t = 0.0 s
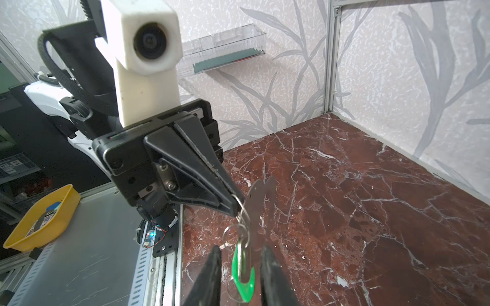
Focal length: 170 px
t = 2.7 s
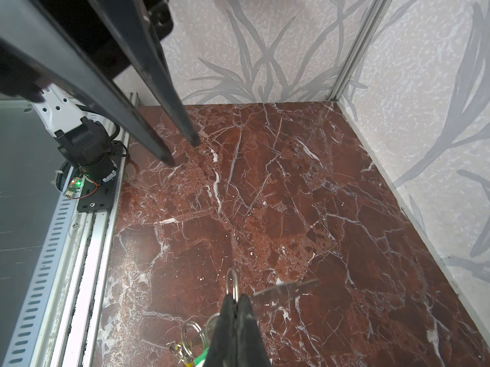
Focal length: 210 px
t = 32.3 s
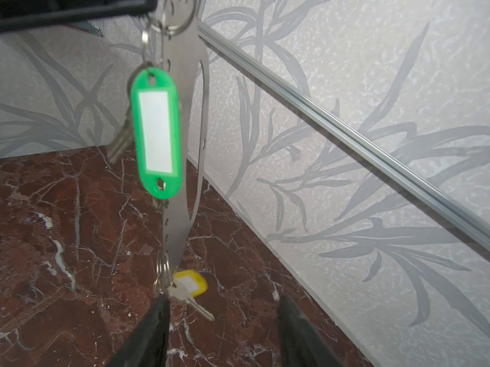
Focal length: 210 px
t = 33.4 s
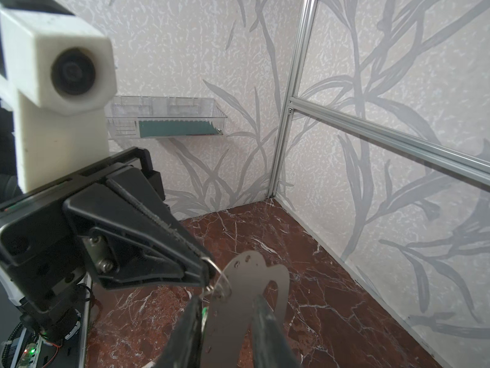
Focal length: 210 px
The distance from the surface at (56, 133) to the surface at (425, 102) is 0.641 m.
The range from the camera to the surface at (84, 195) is 0.103 m.
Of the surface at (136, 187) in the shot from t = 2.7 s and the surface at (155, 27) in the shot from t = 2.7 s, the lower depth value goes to the surface at (155, 27) in the shot from t = 2.7 s.
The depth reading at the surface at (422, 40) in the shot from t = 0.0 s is 0.433 m.
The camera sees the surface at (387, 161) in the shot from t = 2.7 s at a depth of 0.643 m.
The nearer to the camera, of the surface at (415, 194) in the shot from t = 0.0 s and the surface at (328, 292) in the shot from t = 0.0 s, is the surface at (328, 292) in the shot from t = 0.0 s.
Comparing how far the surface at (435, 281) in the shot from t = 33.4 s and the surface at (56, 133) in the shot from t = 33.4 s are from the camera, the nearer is the surface at (56, 133) in the shot from t = 33.4 s.
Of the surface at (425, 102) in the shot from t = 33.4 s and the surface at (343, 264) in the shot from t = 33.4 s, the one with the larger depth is the surface at (343, 264) in the shot from t = 33.4 s.
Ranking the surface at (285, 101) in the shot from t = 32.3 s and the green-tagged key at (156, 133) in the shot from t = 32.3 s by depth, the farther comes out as the surface at (285, 101) in the shot from t = 32.3 s.
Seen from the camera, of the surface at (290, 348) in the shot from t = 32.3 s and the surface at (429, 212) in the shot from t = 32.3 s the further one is the surface at (429, 212) in the shot from t = 32.3 s.
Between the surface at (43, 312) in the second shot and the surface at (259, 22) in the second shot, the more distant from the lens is the surface at (259, 22) in the second shot.
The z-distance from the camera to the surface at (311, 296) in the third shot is 0.633 m.
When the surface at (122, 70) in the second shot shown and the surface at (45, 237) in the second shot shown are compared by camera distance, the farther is the surface at (45, 237) in the second shot shown.
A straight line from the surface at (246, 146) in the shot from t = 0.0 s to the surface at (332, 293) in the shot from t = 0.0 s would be 0.531 m long.
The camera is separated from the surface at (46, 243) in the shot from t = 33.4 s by 0.096 m.
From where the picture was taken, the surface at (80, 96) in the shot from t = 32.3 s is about 0.561 m away.
